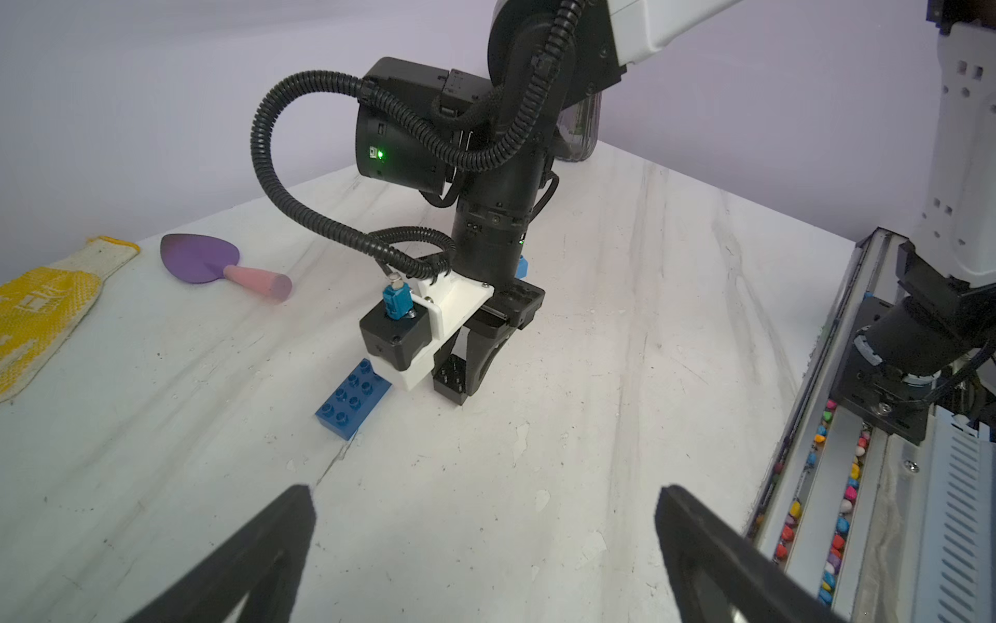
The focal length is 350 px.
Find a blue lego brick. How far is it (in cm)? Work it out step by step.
Position in the image: (347, 407)
Edge pixels: (339, 386), (369, 413)
Size in the image = √((369 - 339)² + (413 - 386)²) = 40 px
Physical size ≈ 3.5 cm
Depth = focal length × physical size / size in the image = 350 × 3.5 / 40 = 30.6 cm
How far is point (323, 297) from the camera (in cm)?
42.3
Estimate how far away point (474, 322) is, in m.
0.277
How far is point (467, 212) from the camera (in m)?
0.245
